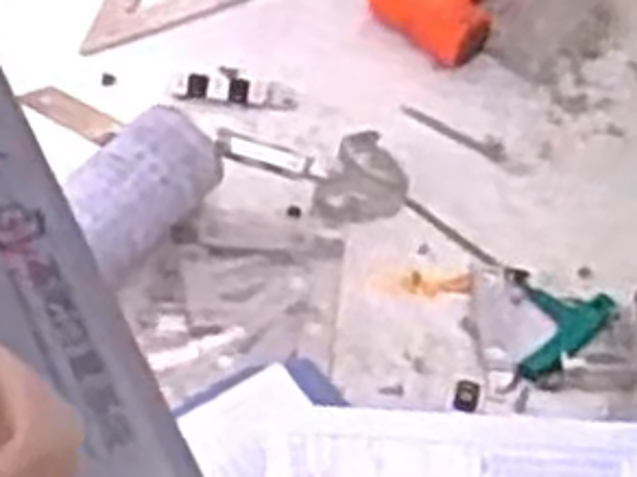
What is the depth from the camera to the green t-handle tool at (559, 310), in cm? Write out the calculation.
Edges: (404, 203), (620, 311)
Actual size across the line of sight: about 14.4 cm
Size in pixels = sqrt((620 - 404)^2 + (311 - 203)^2) = 241 px
Focal length: about 1490 px
Distance from the camera = focal length * actual size / size in pixels = 1490 * 14.4 / 241 = 89.0 cm
